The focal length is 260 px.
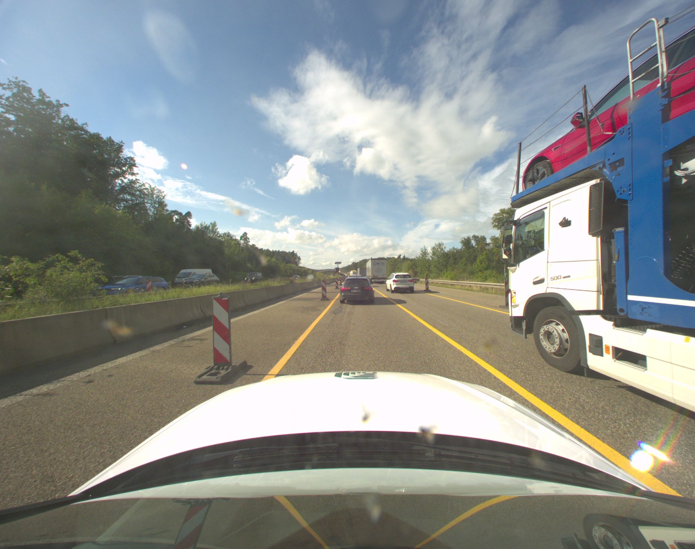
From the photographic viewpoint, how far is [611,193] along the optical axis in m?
3.10

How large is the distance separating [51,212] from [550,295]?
115ft

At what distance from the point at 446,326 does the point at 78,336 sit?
28.2 ft

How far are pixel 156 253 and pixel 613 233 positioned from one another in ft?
150

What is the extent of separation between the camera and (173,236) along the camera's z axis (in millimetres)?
38698

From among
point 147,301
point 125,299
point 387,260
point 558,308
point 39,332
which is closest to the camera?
point 558,308

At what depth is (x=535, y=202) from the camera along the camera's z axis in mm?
4514

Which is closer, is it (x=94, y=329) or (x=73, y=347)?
(x=73, y=347)

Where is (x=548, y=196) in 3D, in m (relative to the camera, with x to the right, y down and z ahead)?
(3.18, -1.22, 4.22)

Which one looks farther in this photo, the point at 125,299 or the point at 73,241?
the point at 73,241

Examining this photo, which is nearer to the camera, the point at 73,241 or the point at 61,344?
the point at 61,344

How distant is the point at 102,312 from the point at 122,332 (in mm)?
633

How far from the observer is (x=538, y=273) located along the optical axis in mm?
4352

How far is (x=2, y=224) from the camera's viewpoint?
20532mm

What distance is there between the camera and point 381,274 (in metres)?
42.2

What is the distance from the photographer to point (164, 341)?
6.22 metres

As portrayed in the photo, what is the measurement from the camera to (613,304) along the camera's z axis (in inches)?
124

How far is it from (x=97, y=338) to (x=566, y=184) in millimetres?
9369

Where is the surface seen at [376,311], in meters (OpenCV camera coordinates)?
(1.00, 1.58, 10.87)

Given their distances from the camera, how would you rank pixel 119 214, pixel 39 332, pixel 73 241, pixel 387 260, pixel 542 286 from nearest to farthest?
1. pixel 542 286
2. pixel 39 332
3. pixel 73 241
4. pixel 119 214
5. pixel 387 260

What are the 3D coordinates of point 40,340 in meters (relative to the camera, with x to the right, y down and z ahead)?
(-5.66, 1.20, 4.71)

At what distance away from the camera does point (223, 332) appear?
4.20m

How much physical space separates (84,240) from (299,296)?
23187 millimetres
